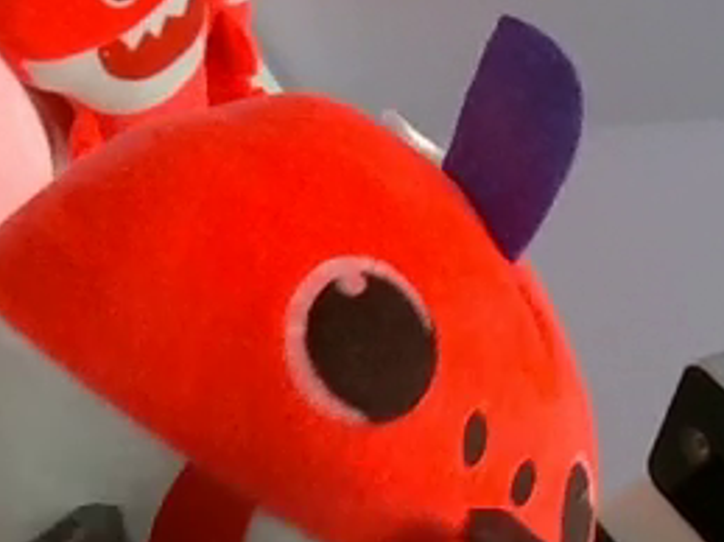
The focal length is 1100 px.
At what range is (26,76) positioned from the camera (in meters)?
0.492

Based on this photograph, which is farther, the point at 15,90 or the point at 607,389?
the point at 607,389

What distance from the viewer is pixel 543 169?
6.95 inches

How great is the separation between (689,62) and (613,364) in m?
0.222

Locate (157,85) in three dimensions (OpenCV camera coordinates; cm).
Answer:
(-9.6, -8.6, 52.5)

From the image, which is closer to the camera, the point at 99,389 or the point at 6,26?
the point at 99,389

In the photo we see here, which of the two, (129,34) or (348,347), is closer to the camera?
(348,347)

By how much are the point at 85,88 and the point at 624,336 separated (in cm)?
47.5

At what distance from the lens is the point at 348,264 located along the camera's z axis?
0.157 meters

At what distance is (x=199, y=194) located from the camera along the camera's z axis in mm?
153

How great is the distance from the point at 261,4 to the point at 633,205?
321 mm

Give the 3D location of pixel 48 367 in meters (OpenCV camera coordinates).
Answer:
(-0.042, 0.013, 0.145)

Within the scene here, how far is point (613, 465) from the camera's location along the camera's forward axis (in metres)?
0.791

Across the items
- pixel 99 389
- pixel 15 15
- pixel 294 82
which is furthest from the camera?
pixel 294 82

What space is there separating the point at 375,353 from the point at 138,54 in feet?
1.242

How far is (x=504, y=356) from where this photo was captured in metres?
0.168

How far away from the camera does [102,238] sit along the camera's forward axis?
0.148 meters

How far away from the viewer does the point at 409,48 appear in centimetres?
82.0

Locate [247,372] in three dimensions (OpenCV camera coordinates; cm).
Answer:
(-1.5, 1.4, 14.7)

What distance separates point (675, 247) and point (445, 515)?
2.380 feet

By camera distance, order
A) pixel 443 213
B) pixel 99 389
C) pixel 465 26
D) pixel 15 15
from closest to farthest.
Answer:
1. pixel 99 389
2. pixel 443 213
3. pixel 15 15
4. pixel 465 26

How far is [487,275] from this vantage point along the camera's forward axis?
0.562ft

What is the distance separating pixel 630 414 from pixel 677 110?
240 millimetres
